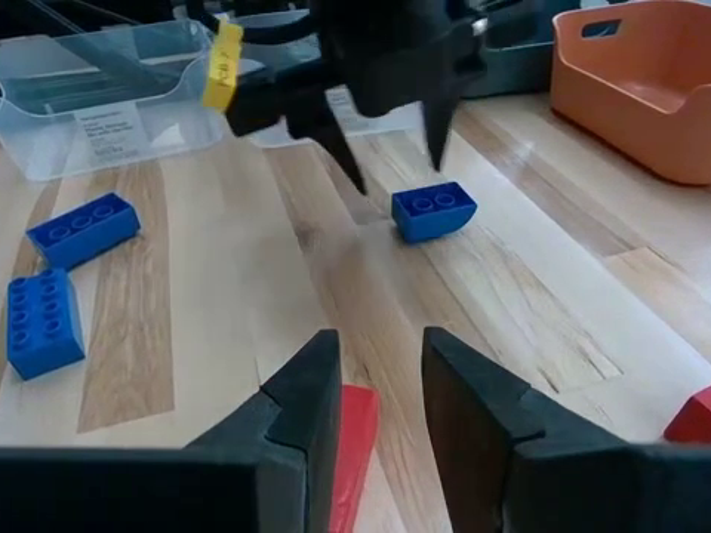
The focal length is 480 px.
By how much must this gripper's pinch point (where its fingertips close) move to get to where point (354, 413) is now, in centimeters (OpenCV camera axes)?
(-0.6, 4.0, 8.6)

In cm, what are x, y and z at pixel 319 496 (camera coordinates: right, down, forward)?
(-0.6, 3.8, 7.8)

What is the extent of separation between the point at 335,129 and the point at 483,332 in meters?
0.14

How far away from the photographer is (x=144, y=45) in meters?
0.48

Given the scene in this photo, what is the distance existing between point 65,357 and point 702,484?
0.922 feet

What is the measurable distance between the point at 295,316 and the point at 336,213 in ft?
0.35

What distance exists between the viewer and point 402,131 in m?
0.46

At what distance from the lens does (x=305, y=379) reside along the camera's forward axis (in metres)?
0.08

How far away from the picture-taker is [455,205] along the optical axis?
32.2cm

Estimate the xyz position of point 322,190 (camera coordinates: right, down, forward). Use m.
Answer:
(-0.026, -0.060, 0.380)

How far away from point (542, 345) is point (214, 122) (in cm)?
33.5

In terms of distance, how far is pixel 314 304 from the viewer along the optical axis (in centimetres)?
28.5

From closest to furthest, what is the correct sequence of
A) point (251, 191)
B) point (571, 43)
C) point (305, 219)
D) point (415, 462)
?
point (415, 462) < point (305, 219) < point (251, 191) < point (571, 43)

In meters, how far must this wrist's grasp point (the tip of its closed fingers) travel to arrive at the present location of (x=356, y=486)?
0.10

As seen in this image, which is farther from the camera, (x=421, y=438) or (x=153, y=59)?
(x=153, y=59)

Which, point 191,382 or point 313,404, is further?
point 191,382

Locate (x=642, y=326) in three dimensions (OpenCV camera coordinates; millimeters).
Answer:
(155, 33, 267)

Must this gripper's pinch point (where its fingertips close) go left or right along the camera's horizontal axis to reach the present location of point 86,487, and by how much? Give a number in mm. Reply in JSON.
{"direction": "left", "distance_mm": 26}

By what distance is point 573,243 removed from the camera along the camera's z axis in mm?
324

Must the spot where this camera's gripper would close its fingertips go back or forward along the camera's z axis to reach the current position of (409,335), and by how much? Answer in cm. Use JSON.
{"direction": "forward", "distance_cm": 15.6}

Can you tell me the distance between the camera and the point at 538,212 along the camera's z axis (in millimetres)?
351

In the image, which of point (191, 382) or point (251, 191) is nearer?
point (191, 382)

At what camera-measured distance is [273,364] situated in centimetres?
25.2

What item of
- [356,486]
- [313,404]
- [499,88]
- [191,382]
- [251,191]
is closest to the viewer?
[313,404]

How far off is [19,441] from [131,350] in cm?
6.6

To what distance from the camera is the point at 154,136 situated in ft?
1.36

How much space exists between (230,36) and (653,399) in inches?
11.23
